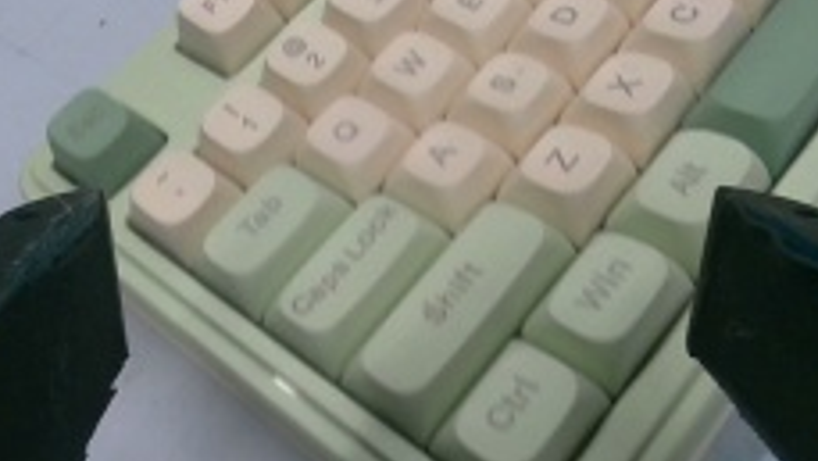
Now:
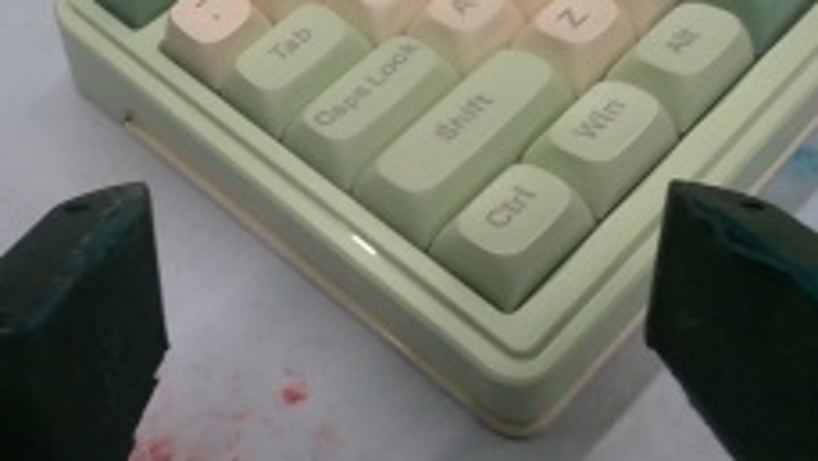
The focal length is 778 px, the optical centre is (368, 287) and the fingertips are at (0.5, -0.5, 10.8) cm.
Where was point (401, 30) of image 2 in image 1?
[378, 186]
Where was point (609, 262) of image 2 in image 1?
[630, 450]
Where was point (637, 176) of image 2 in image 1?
[652, 343]
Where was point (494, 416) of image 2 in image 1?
out of view
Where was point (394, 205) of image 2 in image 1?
[386, 402]
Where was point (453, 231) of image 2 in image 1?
[452, 434]
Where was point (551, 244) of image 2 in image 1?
[563, 444]
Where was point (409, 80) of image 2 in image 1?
[390, 250]
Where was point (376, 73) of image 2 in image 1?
[355, 244]
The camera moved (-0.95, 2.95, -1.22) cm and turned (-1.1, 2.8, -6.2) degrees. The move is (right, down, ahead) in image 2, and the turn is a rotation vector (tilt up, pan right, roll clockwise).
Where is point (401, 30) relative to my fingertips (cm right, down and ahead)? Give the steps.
Match in image 1: (378, 186)
Lens distortion: small
With the camera's turn undone = (378, 186) rotated by (1.1, -2.8, 6.2) degrees = (352, 170)
Parallax in y = 170 - 30 = 140 px
Pixels from centre = 170 - 287 = -117 px
Depth = (focal length · move down - pixels from centre · move ahead) / parallax = (778 · 2.95 - (-117) · (-1.22)) / 140 = (2295.1 - 142.74) / 140 = 2152.36 / 140 = 15.4 cm
Right of the camera = (x - centre x) · depth / focal length = (401 - 368) · 15.4 / 778 = 0.7 cm
Down from the camera = (y - centre y) · depth / focal length = (30 - 287) · 15.4 / 778 = -5.1 cm
From the fingertips = (right, down, depth) - fingertips = (0.7, -5.1, 15.4) - (0.5, -0.5, 10.8) = (0.2, -4.6, 4.6) cm
Between the fingers? no
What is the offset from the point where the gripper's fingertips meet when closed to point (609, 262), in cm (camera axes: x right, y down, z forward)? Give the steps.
Match in image 1: (630, 450)
Lens distortion: small
With the camera's turn undone = (630, 450) rotated by (1.1, -2.8, 6.2) degrees = (570, 457)
Parallax in y = 457 - 262 = 195 px
Pixels from centre = 457 - 287 = 170 px
Depth = (focal length · move down - pixels from centre · move ahead) / parallax = (778 · 2.95 - 170 · (-1.22)) / 195 = (2295.1 - (-207.4)) / 195 = 2502.5 / 195 = 12.8 cm
Right of the camera = (x - centre x) · depth / focal length = (609 - 368) · 12.8 / 778 = 4.0 cm
Down from the camera = (y - centre y) · depth / focal length = (262 - 287) · 12.8 / 778 = -0.4 cm
From the fingertips = (right, down, depth) - fingertips = (4.0, -0.4, 12.8) - (0.5, -0.5, 10.8) = (3.5, 0.1, 2.0) cm
Between the fingers? no
